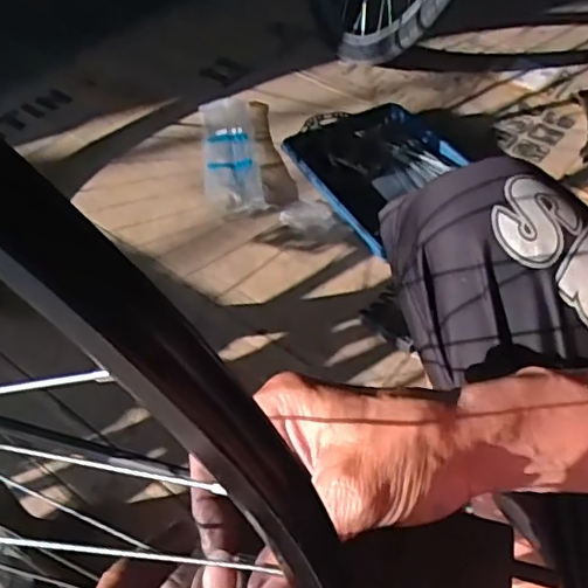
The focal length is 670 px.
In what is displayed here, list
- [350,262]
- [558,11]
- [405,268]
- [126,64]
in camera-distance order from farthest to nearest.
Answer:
[558,11] > [126,64] > [350,262] > [405,268]

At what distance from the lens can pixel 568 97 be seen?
1.242 meters

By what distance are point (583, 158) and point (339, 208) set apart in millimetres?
433

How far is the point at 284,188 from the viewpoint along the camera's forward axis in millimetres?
1102

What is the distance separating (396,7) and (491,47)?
0.252 m

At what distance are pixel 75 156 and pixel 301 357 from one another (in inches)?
21.65

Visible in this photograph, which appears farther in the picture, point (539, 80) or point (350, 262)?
point (539, 80)

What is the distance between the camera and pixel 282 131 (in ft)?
3.838

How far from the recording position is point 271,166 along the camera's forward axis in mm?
1134

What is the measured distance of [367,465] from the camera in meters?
0.262

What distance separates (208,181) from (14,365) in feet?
1.369

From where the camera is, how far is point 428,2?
3.545 feet

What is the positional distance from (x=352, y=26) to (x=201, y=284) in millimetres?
651

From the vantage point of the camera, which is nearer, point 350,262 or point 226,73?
point 350,262

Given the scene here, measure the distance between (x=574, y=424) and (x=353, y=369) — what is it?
1.867 feet

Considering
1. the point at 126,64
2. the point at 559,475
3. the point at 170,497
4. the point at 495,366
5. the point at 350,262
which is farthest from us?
the point at 126,64

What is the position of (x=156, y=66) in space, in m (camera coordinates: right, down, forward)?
(-0.258, -0.425, 1.262)

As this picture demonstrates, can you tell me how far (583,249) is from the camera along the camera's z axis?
37.2 centimetres

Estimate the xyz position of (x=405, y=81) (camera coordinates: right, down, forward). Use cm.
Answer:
(21.4, -40.9, 130.1)

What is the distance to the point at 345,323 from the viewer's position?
2.965 ft

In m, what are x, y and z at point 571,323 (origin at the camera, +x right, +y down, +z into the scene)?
(0.152, 0.016, 0.364)

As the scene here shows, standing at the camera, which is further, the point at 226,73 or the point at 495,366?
the point at 226,73

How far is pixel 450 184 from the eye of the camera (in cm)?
38.6
